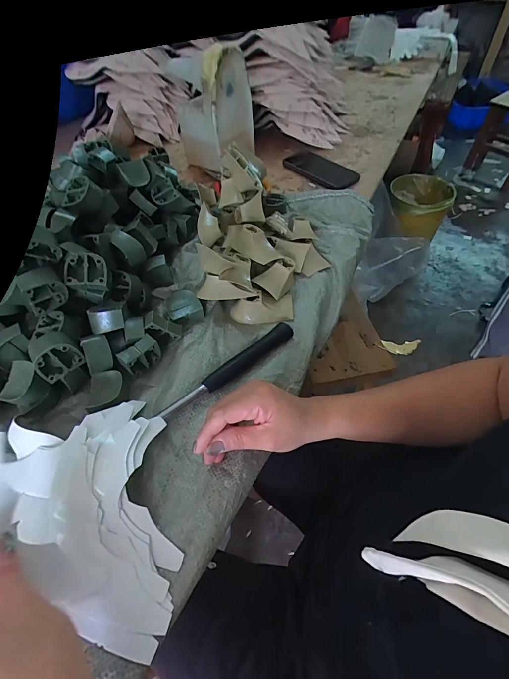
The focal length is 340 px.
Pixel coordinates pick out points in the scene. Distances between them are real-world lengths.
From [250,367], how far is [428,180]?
5.109ft

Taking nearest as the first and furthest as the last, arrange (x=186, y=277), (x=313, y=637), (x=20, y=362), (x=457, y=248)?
(x=313, y=637) → (x=20, y=362) → (x=186, y=277) → (x=457, y=248)

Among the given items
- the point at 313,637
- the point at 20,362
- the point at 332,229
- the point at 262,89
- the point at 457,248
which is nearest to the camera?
the point at 313,637

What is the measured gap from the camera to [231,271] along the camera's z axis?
1.431ft

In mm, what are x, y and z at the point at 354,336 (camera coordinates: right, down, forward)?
(233, -7, 785)

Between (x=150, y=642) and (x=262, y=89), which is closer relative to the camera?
(x=150, y=642)

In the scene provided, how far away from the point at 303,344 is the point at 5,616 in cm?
35.6

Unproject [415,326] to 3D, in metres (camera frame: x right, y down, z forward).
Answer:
(0.641, -0.052, 1.343)

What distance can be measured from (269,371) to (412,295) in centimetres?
125.6

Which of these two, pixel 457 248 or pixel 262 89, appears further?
pixel 457 248

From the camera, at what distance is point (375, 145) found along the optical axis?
0.797m

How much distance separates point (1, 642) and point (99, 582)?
0.090m

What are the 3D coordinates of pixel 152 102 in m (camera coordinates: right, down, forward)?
(-0.250, -0.578, 0.822)

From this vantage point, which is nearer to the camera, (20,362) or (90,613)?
(90,613)

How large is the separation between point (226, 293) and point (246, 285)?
0.039 m

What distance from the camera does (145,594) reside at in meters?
0.276

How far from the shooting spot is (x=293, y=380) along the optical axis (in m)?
0.415

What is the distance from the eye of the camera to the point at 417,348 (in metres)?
1.295

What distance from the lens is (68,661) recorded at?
0.203 metres

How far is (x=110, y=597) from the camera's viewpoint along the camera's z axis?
274mm

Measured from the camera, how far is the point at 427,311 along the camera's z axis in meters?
1.417

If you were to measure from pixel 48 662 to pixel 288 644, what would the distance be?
25.5 cm

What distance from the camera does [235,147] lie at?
1.815 feet
